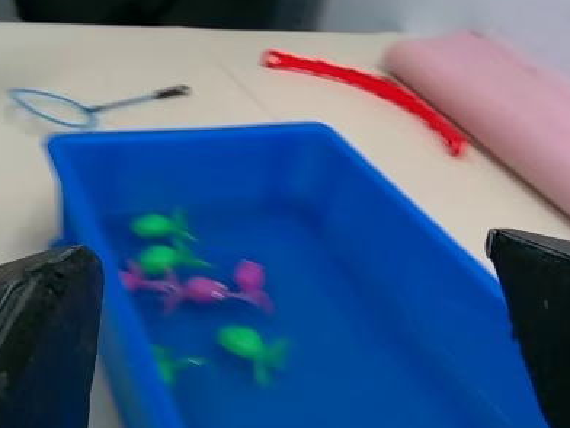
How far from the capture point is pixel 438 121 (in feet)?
2.220

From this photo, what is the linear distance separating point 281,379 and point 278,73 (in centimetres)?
50.4

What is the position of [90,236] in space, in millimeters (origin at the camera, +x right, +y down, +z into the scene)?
(-88, 10, 254)

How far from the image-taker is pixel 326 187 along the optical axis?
0.396 metres

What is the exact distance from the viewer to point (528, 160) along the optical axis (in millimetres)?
605

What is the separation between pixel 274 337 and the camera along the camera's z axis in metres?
0.312

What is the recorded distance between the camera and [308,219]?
40.7 centimetres

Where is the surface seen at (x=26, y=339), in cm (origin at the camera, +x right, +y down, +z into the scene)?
(-3.0, 1.4, 6.4)

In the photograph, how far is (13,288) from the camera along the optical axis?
70mm

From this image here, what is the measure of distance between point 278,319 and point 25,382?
267mm

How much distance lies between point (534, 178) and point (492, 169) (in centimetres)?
4.4

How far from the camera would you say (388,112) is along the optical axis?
2.285 feet

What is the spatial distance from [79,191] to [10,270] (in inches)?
8.41

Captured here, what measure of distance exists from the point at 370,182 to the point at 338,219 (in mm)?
38

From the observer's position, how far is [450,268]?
0.311 m

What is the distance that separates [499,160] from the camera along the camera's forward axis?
0.645m

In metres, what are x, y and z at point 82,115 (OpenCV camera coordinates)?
(-0.182, -0.088, 0.503)
